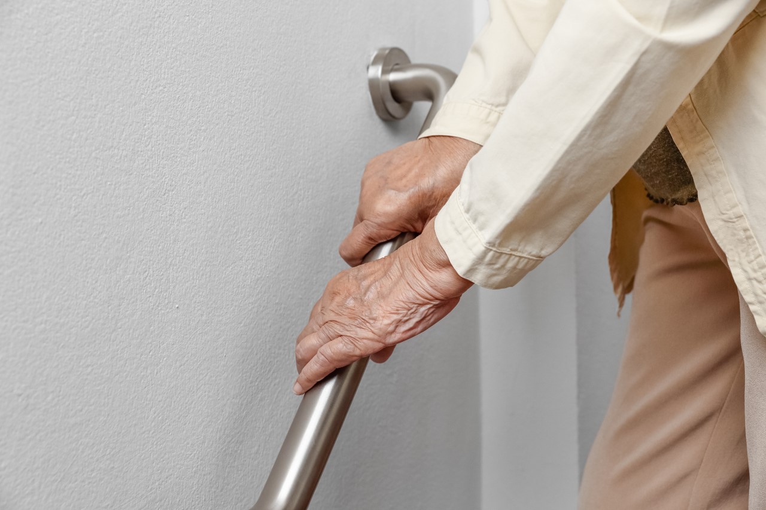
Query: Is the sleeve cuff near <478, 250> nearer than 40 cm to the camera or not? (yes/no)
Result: No.
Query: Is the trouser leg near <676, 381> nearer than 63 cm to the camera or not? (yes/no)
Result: No.
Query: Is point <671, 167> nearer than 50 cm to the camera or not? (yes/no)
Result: No.
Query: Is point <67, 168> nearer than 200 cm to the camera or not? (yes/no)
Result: Yes.
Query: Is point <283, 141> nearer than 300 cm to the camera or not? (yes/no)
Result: Yes.
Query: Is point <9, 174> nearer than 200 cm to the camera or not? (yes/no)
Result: Yes.
